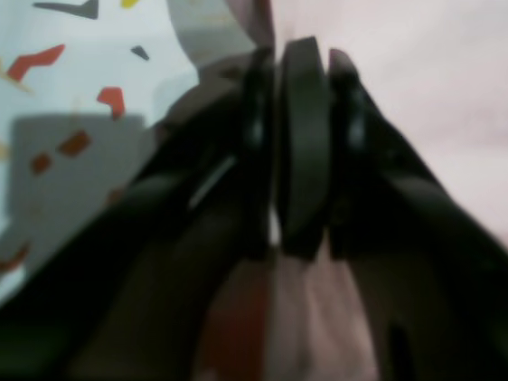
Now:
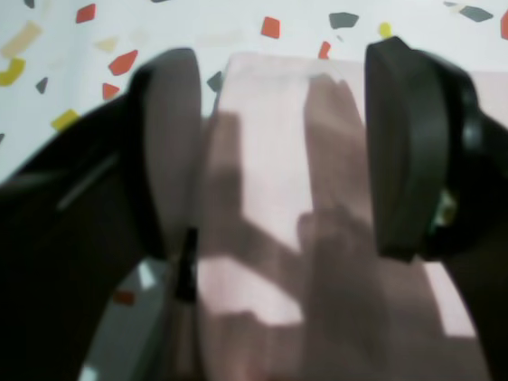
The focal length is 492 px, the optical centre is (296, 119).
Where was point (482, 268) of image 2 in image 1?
on the gripper
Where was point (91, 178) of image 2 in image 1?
on the gripper
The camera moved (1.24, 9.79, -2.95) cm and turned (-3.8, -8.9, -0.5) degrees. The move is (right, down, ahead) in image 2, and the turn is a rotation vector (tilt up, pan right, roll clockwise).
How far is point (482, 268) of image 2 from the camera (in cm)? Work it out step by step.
Match in image 1: it moves with the camera, so can't triangulate
Estimated depth ≈ 8.1 cm
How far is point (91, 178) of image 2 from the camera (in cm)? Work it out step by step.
Match in image 1: it moves with the camera, so can't triangulate
Estimated depth ≈ 7.4 cm
